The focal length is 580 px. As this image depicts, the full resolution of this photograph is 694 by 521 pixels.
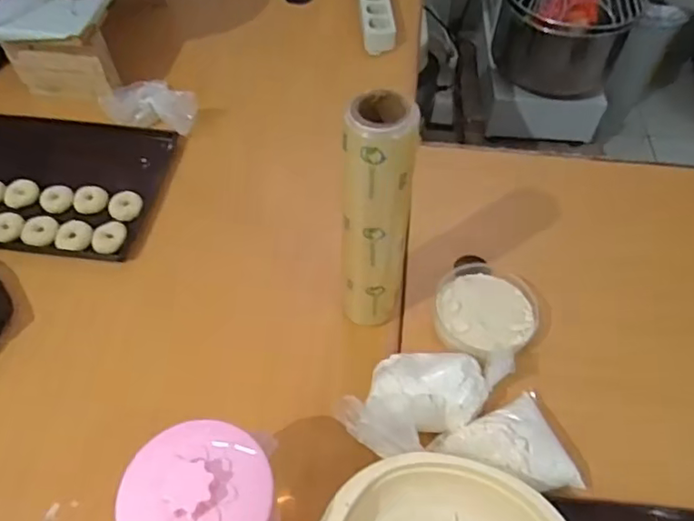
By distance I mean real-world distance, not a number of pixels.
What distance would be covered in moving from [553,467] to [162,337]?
468mm

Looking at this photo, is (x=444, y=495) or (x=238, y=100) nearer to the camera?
(x=444, y=495)

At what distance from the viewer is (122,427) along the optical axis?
65.1 centimetres

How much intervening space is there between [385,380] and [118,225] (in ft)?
1.41

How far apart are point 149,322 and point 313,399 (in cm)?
24.2

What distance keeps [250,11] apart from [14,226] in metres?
0.61

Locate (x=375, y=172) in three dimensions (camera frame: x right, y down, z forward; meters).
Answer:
(0.024, -0.076, 0.500)

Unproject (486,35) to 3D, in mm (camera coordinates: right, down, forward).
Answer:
(475, -765, 1986)

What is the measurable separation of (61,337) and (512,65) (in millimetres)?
1426

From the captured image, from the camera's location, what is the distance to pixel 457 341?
66.9cm

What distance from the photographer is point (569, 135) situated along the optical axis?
177.4 centimetres

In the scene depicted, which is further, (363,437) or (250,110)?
(250,110)

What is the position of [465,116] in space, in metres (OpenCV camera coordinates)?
(0.379, -0.460, 1.870)

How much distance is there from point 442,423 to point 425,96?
1331 millimetres

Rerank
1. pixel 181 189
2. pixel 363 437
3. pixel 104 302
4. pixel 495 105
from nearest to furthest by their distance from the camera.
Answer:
pixel 363 437, pixel 104 302, pixel 181 189, pixel 495 105

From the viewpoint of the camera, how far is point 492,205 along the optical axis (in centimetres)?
84.8

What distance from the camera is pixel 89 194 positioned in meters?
0.82

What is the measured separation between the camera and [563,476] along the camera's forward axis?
0.57 metres

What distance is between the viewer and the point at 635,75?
1929 millimetres

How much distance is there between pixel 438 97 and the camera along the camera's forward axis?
183.3 cm

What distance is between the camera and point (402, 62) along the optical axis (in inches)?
39.71

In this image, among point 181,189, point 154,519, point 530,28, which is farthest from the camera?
point 530,28

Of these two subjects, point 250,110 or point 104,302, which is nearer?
point 104,302
